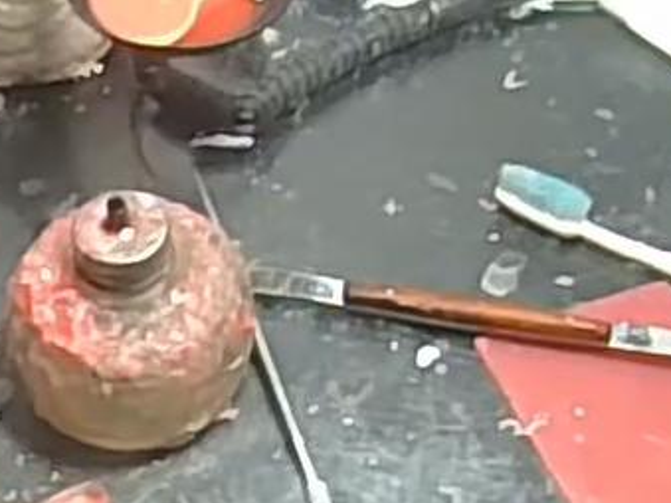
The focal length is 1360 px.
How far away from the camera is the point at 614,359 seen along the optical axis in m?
0.458

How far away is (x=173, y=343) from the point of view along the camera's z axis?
40.0 centimetres

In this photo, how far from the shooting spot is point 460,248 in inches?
19.35

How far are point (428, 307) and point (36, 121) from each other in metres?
0.173

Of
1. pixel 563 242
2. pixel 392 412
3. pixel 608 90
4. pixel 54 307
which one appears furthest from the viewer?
pixel 608 90

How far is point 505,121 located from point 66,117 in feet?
0.561

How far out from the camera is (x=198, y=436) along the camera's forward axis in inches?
16.99

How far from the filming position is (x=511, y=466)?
43.2 centimetres

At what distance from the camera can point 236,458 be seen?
16.88 inches

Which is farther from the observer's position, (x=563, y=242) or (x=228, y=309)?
(x=563, y=242)

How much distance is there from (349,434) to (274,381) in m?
0.030

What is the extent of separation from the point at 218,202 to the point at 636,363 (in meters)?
0.157

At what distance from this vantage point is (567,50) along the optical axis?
1.835ft

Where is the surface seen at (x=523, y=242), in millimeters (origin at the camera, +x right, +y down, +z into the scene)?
(67, -3, 491)

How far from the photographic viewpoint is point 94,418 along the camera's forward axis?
407 mm

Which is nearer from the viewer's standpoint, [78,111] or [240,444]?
[240,444]

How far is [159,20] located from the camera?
414 millimetres

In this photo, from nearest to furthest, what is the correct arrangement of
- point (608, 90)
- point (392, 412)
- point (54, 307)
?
point (54, 307)
point (392, 412)
point (608, 90)

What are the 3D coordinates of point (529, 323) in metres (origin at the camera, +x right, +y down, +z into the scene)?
(0.063, 0.024, 0.449)

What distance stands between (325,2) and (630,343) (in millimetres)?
202

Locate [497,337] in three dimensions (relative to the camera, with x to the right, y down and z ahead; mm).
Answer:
(54, 28, 454)

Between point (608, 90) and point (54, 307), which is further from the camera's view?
point (608, 90)

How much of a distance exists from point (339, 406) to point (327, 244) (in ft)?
0.239
